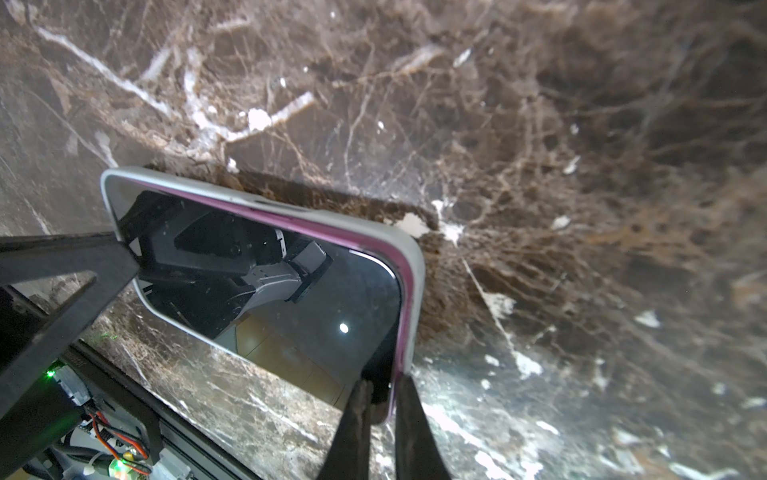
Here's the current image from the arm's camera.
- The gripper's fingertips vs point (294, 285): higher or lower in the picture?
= lower
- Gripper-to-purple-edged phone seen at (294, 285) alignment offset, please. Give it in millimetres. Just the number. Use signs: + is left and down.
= 32, -27
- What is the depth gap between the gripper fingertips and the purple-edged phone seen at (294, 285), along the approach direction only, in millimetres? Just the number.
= 21
